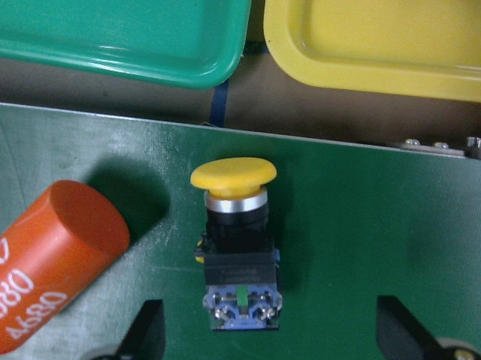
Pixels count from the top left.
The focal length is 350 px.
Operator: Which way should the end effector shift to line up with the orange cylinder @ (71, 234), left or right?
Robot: left
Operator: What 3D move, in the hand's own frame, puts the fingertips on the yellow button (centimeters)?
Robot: 1.6 cm left, 5.9 cm up, 0.3 cm back
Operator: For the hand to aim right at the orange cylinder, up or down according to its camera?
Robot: up
